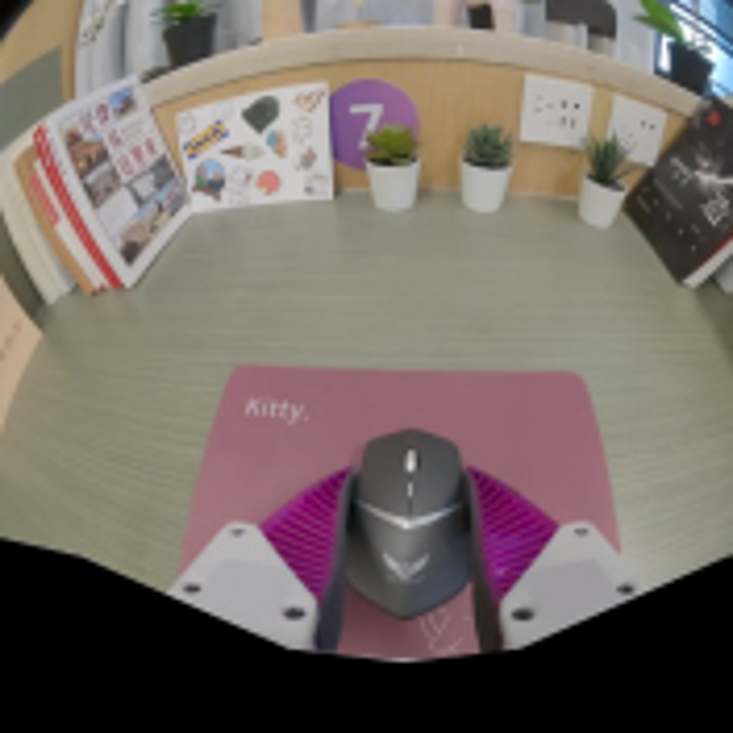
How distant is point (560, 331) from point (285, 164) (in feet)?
1.191

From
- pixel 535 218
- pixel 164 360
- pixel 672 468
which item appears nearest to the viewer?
pixel 672 468

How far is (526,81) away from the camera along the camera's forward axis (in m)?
0.280

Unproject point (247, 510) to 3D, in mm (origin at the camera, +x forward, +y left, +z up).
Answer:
(204, 74, -89)

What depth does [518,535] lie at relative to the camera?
3.84 inches

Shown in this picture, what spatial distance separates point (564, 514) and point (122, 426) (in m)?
0.325

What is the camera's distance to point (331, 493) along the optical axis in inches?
5.46

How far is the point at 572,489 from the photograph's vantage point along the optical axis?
18.7 cm

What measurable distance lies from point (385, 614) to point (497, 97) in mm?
477

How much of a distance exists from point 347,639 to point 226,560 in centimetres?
11.7

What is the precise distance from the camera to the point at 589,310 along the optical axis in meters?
0.275

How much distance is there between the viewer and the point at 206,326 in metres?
0.304

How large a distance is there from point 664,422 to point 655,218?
11.50 inches

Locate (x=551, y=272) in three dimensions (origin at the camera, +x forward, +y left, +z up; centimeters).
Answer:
(30.7, -17.6, 8.7)

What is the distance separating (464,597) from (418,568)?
0.070 m

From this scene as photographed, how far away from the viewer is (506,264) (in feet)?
1.048

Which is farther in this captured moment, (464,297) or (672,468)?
(464,297)

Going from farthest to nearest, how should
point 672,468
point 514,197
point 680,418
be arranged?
point 514,197
point 680,418
point 672,468

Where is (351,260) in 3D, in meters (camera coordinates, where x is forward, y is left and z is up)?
(0.340, 0.015, 0.101)

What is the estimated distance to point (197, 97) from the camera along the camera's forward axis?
0.327 meters

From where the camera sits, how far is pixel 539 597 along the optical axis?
0.066 metres

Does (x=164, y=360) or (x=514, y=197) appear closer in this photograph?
(x=164, y=360)

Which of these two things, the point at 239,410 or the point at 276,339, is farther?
the point at 276,339
